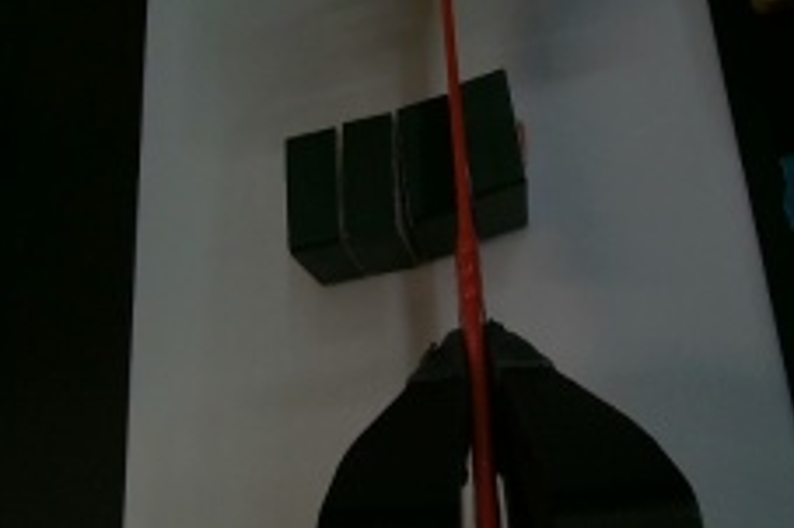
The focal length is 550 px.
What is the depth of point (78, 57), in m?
0.305
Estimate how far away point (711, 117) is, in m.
0.235
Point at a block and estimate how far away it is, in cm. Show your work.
Pixel: (313, 162)
Opposite edges: (287, 213), (336, 205)
Size in the image = √((336 − 287)² + (213 − 205)²) = 50 px
Physical size ≈ 2.0 cm
Depth = focal length × physical size ÷ size in the image = 550 × 2.0 ÷ 50 = 22.0 cm
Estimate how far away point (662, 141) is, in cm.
23.7
